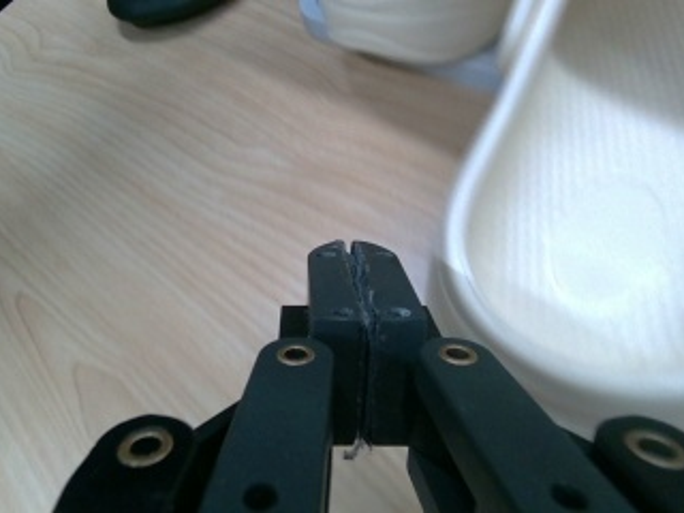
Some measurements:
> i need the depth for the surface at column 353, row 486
5.9 inches.
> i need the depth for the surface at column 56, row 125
10.7 inches.
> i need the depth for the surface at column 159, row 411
6.9 inches.
